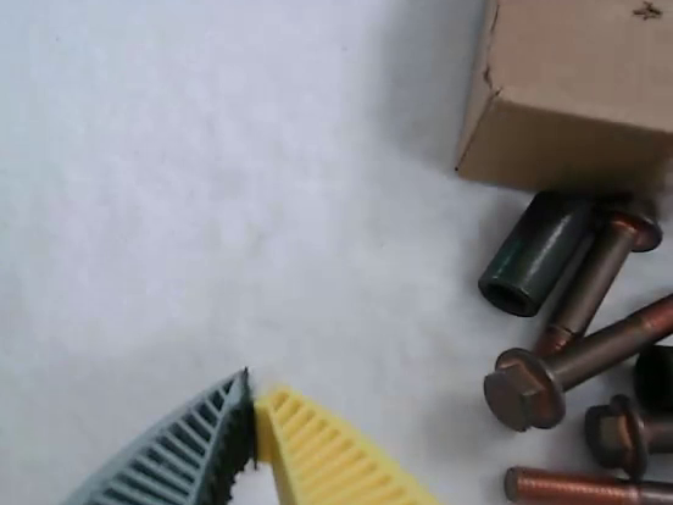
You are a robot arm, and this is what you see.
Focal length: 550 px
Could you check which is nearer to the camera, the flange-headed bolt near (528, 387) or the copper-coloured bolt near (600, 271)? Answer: The flange-headed bolt
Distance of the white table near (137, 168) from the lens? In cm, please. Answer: 19cm
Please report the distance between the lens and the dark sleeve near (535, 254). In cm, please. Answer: 16cm
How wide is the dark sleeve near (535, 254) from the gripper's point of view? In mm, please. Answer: 18mm
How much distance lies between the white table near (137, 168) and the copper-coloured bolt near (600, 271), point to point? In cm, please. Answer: 15cm
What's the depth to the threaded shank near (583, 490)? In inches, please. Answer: 6in
